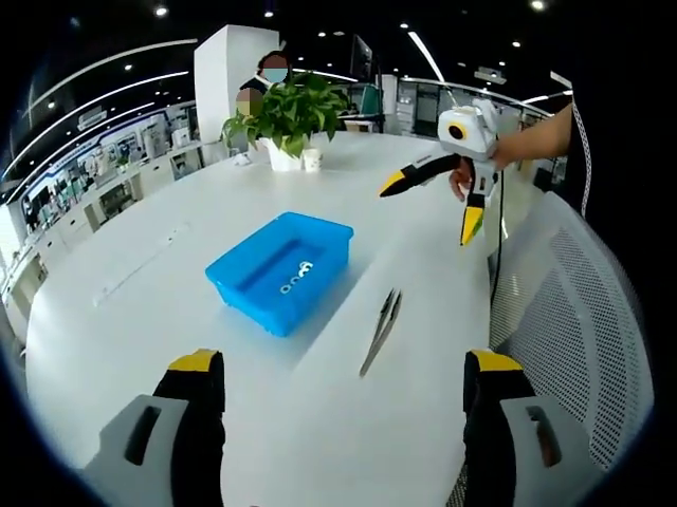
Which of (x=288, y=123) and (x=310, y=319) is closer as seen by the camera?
(x=310, y=319)

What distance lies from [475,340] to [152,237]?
655 mm

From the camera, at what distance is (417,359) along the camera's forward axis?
0.200 m

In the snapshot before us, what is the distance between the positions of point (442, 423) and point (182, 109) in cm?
551.8

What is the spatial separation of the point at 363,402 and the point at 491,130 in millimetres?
344

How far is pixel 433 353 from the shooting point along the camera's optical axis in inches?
8.05

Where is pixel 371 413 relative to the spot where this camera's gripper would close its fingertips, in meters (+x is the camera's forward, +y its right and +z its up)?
(0.043, 0.022, -0.081)

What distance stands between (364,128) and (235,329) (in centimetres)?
325.4

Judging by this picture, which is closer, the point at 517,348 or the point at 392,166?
the point at 517,348

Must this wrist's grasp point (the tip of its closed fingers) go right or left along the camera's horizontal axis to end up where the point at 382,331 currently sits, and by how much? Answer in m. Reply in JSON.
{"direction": "right", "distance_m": 0.040}

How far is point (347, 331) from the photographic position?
0.762 feet

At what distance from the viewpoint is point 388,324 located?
23.7 centimetres

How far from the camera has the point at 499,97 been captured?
12.106ft

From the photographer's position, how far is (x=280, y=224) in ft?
1.092

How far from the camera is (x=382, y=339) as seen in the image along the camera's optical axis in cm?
22.2

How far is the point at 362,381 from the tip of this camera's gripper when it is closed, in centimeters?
9.3

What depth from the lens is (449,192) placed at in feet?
1.832

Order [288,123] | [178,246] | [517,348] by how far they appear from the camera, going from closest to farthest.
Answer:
[517,348] < [178,246] < [288,123]

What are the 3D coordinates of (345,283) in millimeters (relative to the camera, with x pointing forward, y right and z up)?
(291, 3, -38)

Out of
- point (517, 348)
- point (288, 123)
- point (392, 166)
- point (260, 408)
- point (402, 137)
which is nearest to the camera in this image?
point (260, 408)

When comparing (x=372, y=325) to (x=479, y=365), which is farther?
(x=372, y=325)

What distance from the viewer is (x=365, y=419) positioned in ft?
0.506

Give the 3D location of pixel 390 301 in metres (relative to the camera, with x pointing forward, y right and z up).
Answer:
(0.265, 0.059, -0.057)

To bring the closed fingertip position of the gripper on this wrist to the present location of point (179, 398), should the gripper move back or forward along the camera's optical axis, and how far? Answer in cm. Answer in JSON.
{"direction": "back", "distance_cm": 6.2}

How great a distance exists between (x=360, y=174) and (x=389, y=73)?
6185 mm

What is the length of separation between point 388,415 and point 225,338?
0.621ft

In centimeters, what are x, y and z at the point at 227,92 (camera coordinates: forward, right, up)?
(219.1, -159.9, 226.3)
